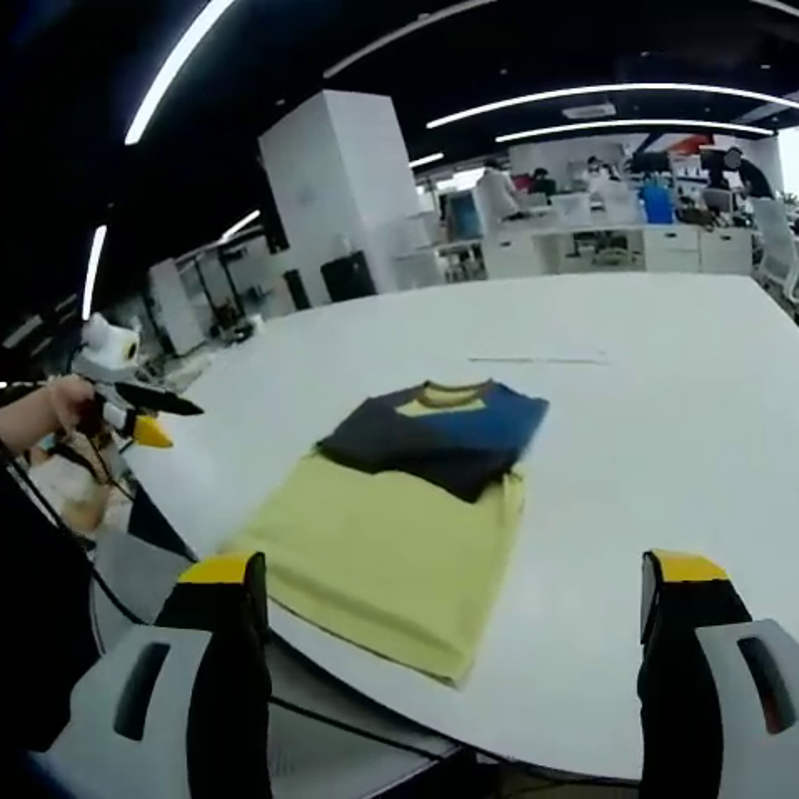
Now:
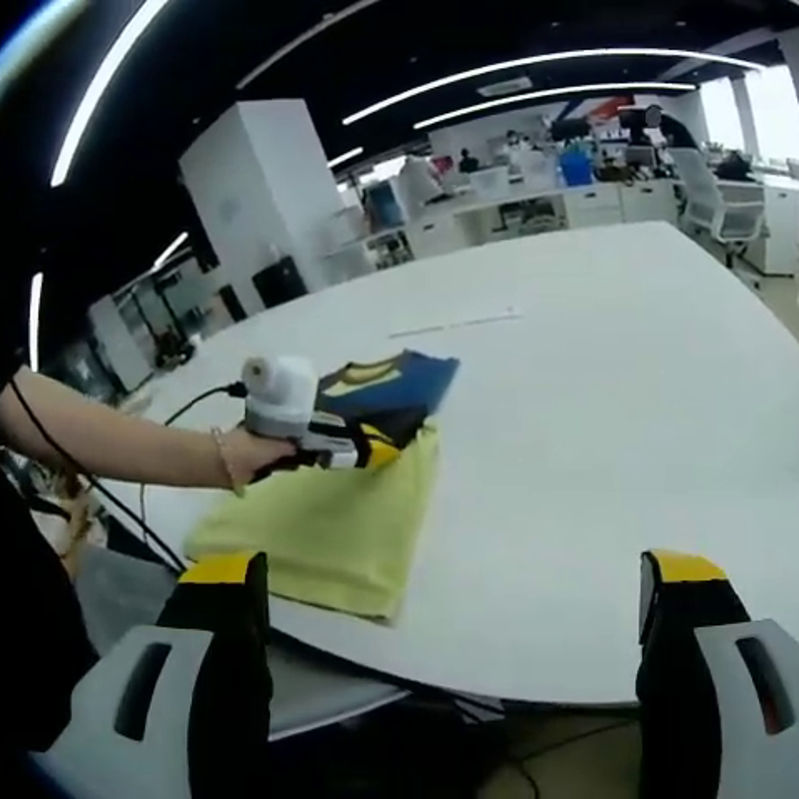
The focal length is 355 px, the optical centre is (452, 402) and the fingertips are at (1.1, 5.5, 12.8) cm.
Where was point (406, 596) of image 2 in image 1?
[477, 659]
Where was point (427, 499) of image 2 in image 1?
[509, 554]
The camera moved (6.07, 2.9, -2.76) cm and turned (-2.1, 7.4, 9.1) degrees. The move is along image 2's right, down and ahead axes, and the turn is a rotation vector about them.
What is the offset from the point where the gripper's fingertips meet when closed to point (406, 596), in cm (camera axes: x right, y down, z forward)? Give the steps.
Same point in image 1: (477, 659)
Lens distortion: too large to triangulate
Depth ≈ 27.1 cm
Right of the camera ≈ -3.9 cm
Down from the camera ≈ 16.8 cm
From the fingertips = (right, down, depth) − fingertips = (-3.9, 16.8, 27.1) − (1.1, 5.5, 12.8) = (-5.0, 11.3, 14.3) cm
If I closed now, would that point be between the fingertips? no
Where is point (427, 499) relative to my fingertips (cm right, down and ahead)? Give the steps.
Same point in image 1: (509, 554)
Lens distortion: too large to triangulate
Depth ≈ 35.3 cm
Right of the camera ≈ -2.5 cm
Down from the camera ≈ 10.0 cm
From the fingertips = (right, down, depth) − fingertips = (-2.5, 10.0, 35.3) − (1.1, 5.5, 12.8) = (-3.6, 4.5, 22.5) cm
If I closed now, would that point be between the fingertips? no
